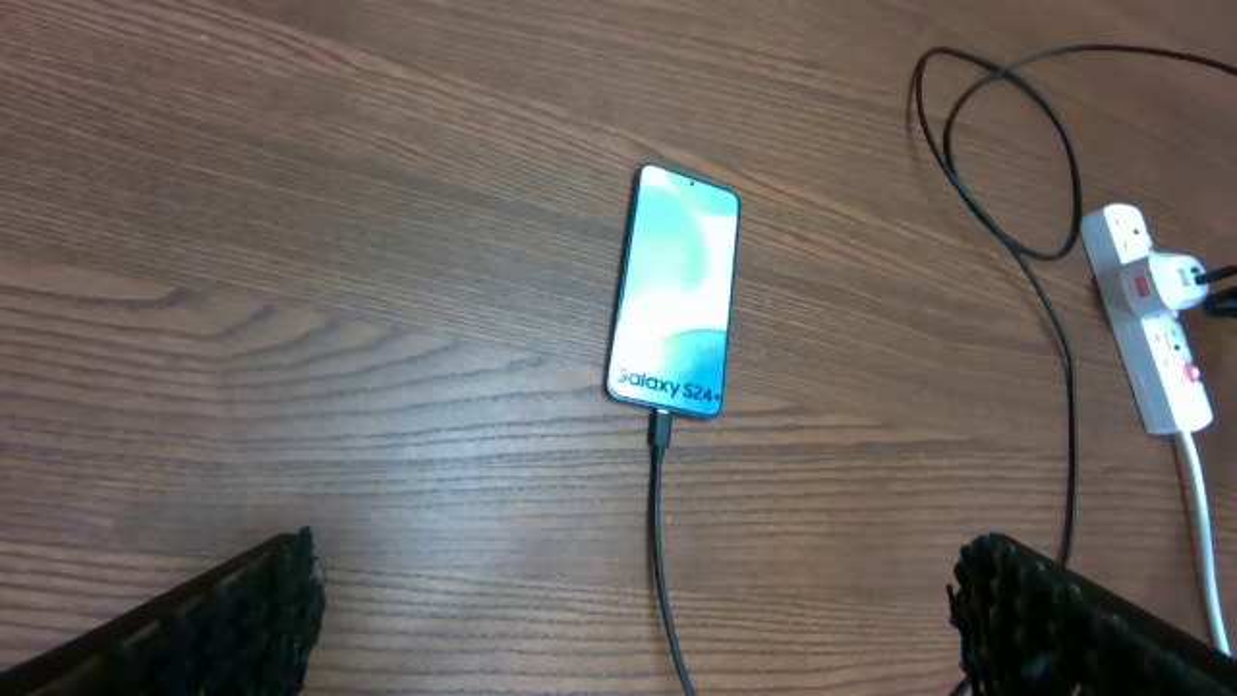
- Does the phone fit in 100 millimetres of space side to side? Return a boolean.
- True
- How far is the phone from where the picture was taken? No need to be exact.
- 387 millimetres.
